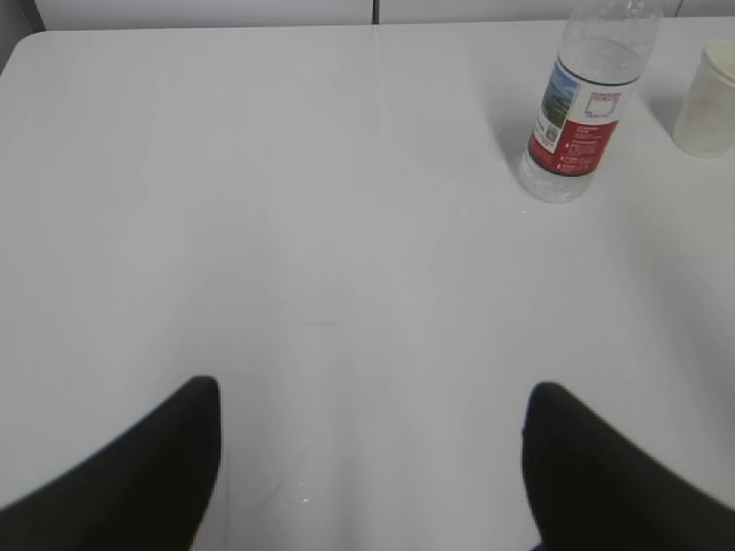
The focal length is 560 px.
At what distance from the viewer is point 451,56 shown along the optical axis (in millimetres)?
632

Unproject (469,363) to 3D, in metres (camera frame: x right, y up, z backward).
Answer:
(0.068, -0.072, -0.381)

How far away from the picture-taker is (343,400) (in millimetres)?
361

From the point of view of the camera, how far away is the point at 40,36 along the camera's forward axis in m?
0.624

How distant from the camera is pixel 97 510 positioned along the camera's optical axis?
7.2cm

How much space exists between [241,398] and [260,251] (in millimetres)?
122

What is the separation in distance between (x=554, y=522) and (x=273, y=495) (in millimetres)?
250

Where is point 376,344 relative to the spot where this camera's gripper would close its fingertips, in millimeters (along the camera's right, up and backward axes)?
(4, -29, -267)

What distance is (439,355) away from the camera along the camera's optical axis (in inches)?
15.14

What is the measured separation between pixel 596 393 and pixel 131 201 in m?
0.381

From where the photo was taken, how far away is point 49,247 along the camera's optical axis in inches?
17.00

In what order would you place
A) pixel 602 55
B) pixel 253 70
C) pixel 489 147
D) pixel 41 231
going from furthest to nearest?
pixel 253 70, pixel 489 147, pixel 41 231, pixel 602 55

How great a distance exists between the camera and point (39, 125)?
524 millimetres

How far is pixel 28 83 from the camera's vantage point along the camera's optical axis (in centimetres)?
56.6

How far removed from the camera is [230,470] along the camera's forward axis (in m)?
0.330

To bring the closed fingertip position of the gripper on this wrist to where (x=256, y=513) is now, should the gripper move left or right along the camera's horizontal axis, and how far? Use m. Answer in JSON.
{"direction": "left", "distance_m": 0.064}

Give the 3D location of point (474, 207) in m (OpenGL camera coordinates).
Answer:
(0.091, 0.042, -0.479)

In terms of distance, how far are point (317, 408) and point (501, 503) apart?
12.1 cm

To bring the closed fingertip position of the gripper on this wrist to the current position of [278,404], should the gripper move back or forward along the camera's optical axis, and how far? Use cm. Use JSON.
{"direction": "forward", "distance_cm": 23.7}

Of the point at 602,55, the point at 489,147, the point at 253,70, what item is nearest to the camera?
the point at 602,55

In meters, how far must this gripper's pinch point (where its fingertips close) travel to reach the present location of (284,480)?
0.234

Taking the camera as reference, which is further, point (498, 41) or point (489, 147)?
point (498, 41)

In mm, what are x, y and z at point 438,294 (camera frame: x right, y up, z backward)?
(52, -28, -417)

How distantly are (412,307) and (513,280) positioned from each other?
0.271 ft

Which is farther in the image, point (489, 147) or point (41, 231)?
point (489, 147)

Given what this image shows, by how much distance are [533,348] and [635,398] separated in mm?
69
